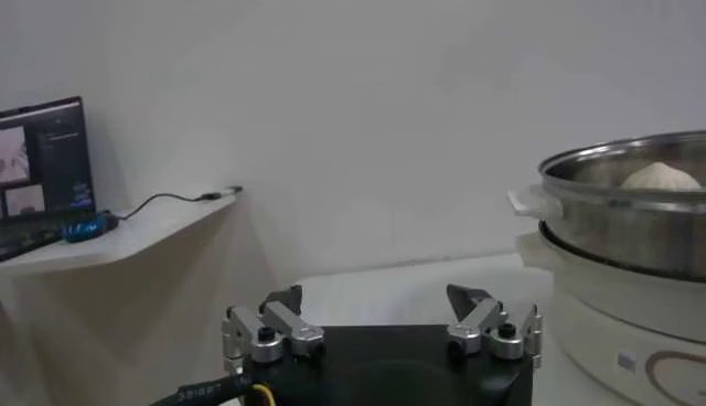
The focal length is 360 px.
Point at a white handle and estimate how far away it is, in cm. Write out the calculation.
Location: (533, 203)
Endpoints: (510, 201), (559, 201)
Size in pixels = 559 - 510 = 49 px
Actual size ≈ 4.9 cm
Depth = focal length * actual size / size in pixels = 360 * 4.9 / 49 = 36.0 cm
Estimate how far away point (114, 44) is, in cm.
71.1
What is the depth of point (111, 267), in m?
0.839
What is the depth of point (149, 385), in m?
0.910
